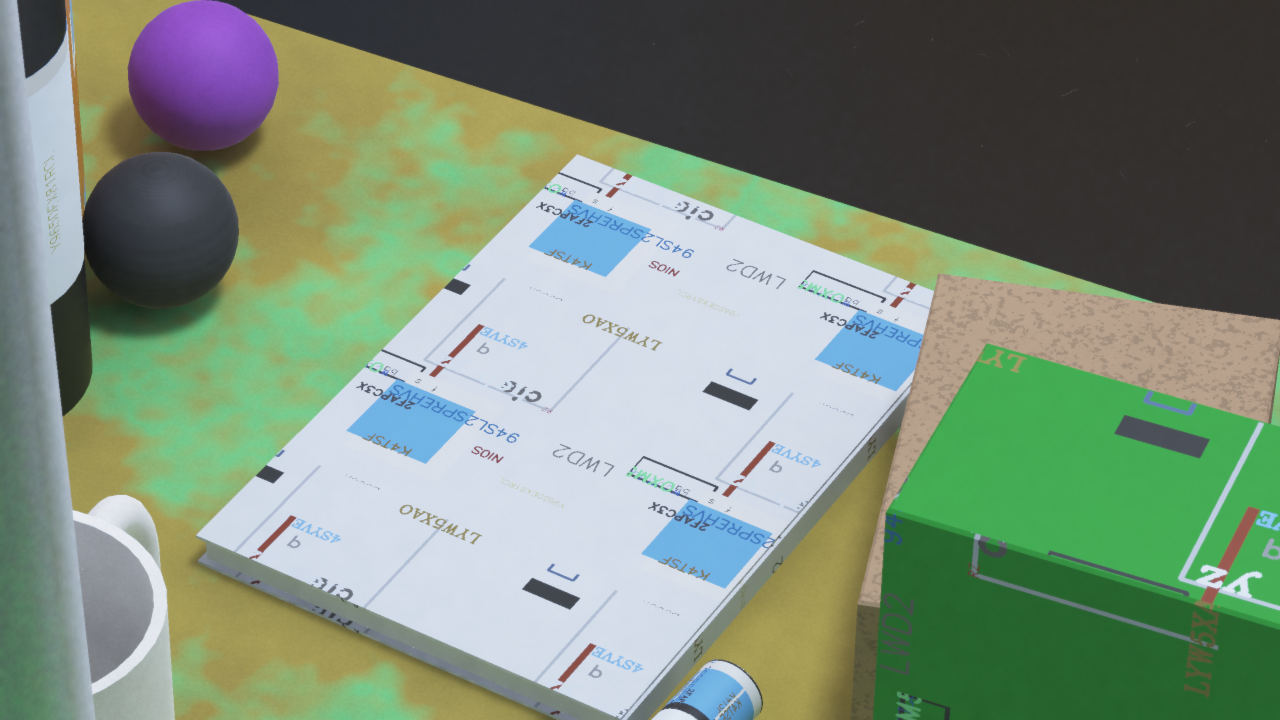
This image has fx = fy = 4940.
depth of the spot at (901, 644)
(in metres) Digits only.
1.05
In this picture, how far from the camera is the book at (585, 447) in metres? Digits only.
1.30
For this image, determine the depth of the ball at (160, 230). (in metres) Digits only.
1.33
Find the depth of the spot at (1064, 415). (in metres) Digits only.
1.05
Is the spot at (322, 511) nearer to the camera than the spot at (1141, 450), or the other way round?
spot at (1141, 450)
Which is further into the scene, the spot at (1087, 277) or the spot at (533, 697)?
spot at (1087, 277)
What's the depth to the spot at (147, 163) in metres? Digits only.
1.34
